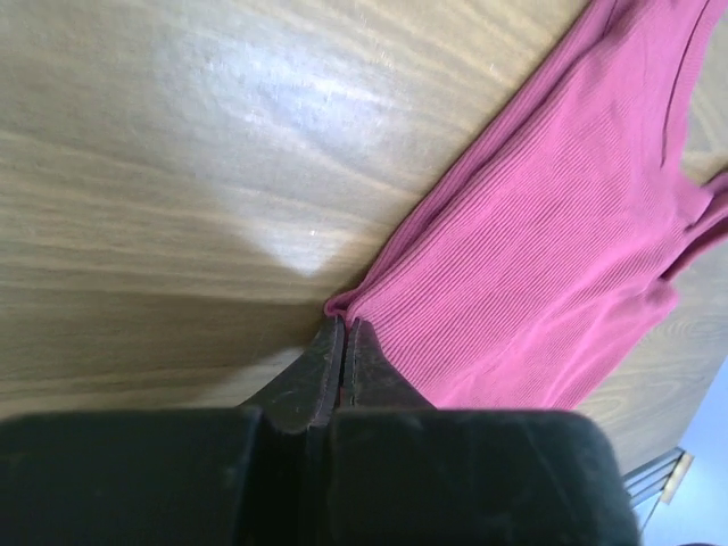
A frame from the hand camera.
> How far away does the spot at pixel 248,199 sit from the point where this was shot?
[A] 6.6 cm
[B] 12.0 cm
B
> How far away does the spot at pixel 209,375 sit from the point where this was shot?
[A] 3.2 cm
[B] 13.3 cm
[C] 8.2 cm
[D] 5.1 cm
B
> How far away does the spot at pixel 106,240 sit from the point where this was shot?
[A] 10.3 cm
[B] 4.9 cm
A
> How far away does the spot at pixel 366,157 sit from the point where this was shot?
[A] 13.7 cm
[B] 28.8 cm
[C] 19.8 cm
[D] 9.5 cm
A
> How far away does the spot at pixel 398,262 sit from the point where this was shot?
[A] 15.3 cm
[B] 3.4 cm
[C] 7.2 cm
A
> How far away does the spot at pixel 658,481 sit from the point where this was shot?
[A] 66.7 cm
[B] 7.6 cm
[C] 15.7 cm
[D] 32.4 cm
A
